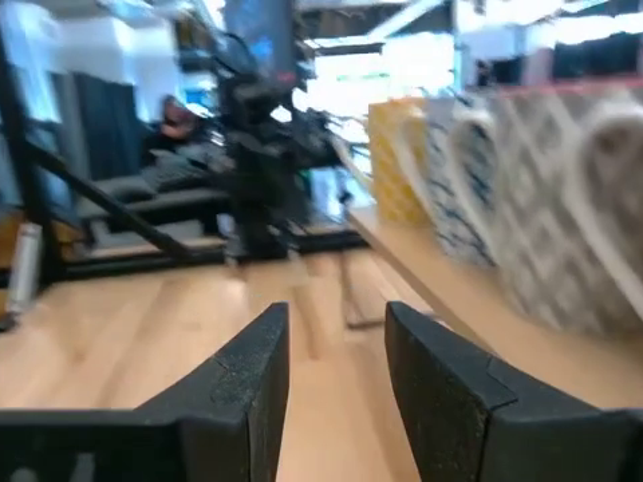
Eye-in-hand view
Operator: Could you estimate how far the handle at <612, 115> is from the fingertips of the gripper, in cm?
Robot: 11.7
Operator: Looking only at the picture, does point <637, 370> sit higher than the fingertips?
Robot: no
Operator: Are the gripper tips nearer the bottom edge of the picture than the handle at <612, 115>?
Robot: yes
